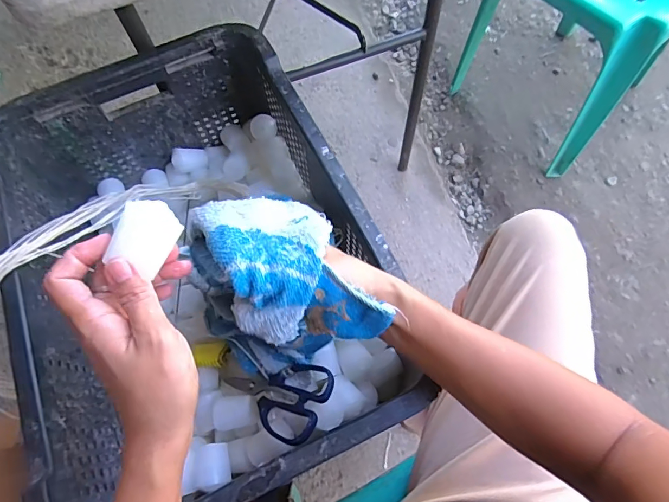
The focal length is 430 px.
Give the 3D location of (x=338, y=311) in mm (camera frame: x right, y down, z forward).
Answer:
(3, 45, 322)

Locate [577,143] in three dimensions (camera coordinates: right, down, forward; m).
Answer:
(0.586, -0.258, 1.036)

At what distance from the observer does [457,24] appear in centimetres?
136.7

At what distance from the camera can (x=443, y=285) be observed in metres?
1.03

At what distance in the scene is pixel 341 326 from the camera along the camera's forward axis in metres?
0.34

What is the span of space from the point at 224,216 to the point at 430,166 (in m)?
0.92

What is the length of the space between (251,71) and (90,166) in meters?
0.27

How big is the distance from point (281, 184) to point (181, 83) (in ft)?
0.63

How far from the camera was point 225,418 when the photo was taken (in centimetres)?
49.6

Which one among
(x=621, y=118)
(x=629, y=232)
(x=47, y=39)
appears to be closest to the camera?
(x=629, y=232)

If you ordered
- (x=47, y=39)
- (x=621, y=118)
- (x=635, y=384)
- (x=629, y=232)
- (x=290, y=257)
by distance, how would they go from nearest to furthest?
(x=290, y=257), (x=635, y=384), (x=629, y=232), (x=621, y=118), (x=47, y=39)

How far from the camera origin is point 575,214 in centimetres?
109.9

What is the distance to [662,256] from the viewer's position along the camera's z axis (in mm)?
1034

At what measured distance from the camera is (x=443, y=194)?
1.13 metres

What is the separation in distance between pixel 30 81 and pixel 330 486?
141.6 centimetres

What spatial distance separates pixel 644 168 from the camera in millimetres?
1120

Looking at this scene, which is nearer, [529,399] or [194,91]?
[529,399]

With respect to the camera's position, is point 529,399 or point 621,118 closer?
point 529,399

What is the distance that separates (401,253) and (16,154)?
779 mm

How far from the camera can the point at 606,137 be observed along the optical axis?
116.2 centimetres

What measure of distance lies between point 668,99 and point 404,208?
0.85 meters

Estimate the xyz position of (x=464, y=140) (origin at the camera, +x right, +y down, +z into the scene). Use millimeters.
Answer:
(365, -310, 1207)

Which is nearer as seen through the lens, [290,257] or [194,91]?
[290,257]
